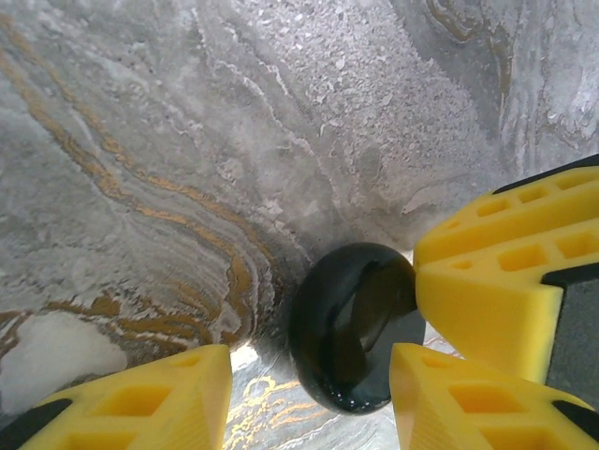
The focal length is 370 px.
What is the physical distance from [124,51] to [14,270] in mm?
48

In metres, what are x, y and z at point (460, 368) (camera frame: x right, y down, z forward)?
(0.033, 0.029, 0.073)

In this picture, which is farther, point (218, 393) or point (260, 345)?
point (260, 345)

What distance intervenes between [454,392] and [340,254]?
0.147 ft

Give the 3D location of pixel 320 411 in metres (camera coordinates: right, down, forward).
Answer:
(0.008, 0.061, 0.121)

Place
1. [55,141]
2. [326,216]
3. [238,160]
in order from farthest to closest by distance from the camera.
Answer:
[326,216], [238,160], [55,141]

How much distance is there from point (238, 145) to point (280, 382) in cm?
7.0

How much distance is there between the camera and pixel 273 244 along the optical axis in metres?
0.10

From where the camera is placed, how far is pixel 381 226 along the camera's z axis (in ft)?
0.42

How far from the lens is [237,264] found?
96mm

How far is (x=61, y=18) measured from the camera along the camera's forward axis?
6.9 centimetres

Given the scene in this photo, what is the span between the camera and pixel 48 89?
6.8cm

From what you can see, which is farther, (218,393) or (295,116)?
(295,116)

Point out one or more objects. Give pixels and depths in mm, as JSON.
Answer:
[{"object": "charging case", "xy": [356, 328], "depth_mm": 94}]

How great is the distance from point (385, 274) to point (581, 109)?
0.23 meters

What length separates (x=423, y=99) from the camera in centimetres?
13.7

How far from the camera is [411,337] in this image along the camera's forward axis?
109 mm

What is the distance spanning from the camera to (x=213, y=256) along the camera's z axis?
9.2cm
